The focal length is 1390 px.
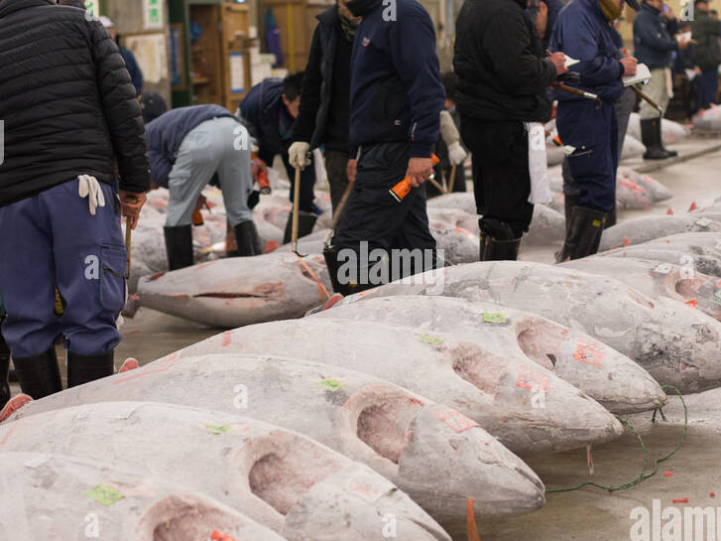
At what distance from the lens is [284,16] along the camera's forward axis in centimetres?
2255

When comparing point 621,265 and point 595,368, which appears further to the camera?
point 621,265

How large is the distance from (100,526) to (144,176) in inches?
88.7

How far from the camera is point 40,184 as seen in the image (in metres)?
4.89

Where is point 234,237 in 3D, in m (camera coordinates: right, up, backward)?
(-0.81, 0.21, -8.98)

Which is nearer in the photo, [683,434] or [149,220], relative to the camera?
[683,434]

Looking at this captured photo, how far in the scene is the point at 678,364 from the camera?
17.2 ft

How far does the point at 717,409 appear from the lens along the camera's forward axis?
5572 millimetres

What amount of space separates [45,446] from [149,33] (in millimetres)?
13849

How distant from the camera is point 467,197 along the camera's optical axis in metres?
10.6

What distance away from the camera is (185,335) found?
7738mm

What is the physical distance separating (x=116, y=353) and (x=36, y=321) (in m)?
2.29

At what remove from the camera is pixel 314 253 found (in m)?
8.04

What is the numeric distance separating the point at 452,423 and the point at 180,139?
488cm

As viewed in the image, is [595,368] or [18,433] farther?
[595,368]

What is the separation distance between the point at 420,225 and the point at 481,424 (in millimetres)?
2324

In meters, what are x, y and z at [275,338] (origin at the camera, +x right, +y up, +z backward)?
(-0.29, -0.23, -4.73)

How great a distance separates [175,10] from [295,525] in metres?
16.1

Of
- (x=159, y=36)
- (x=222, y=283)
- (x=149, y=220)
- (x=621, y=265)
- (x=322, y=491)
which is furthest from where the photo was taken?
(x=159, y=36)

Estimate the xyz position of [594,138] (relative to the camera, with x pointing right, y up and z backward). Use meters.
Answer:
(1.31, 0.74, -7.79)

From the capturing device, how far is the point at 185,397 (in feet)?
13.7

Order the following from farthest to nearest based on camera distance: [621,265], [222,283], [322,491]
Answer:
[222,283]
[621,265]
[322,491]

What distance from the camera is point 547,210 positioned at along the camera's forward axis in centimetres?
1052
